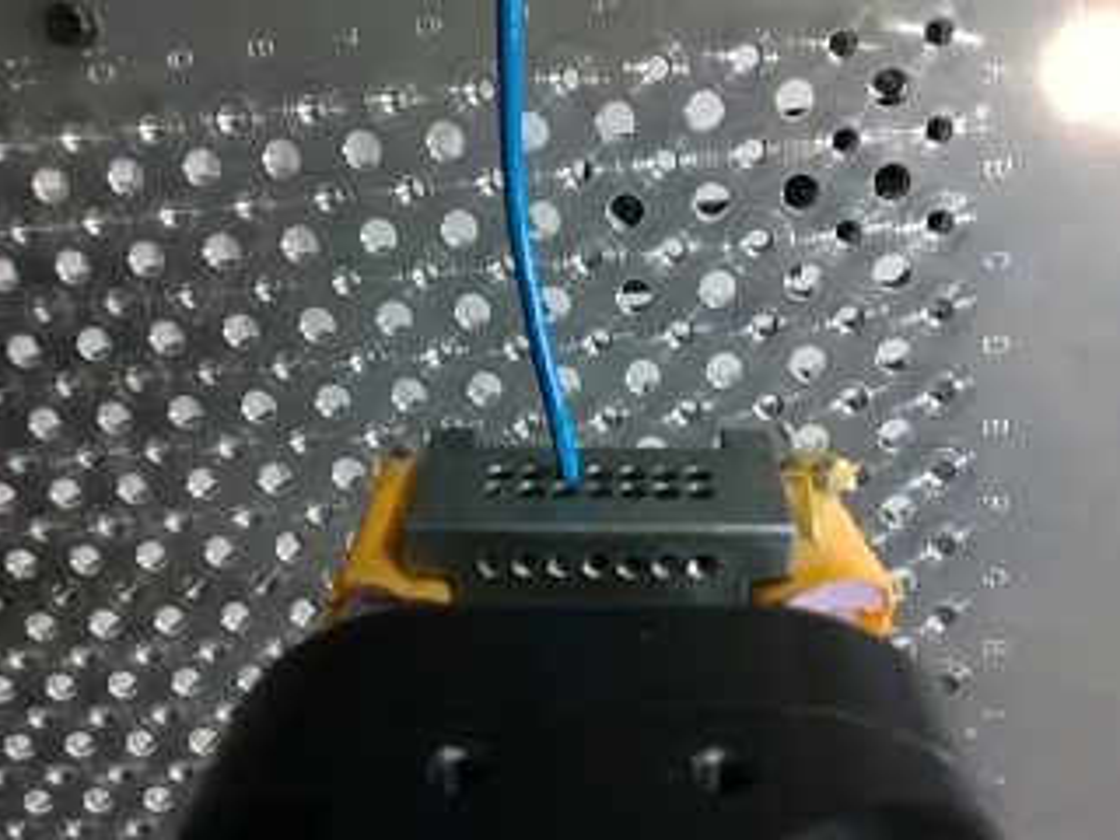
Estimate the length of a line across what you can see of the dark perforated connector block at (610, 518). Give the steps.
Actual span ≈ 4.1 cm
Edges: (407, 516), (789, 520)
Span in pixels = √((789 − 407)² + (520 − 516)²) = 382 px
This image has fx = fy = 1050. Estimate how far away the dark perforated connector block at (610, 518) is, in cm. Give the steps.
Distance from the camera = focal length × actual span ÷ span in pixels = 1050 × 4.1 ÷ 382 = 11.3 cm
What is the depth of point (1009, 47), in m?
0.244
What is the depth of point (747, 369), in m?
0.273
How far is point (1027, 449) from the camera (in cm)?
27.7
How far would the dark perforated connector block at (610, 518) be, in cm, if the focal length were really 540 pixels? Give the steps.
Distance from the camera = focal length × actual span ÷ span in pixels = 540 × 4.1 ÷ 382 = 5.8 cm
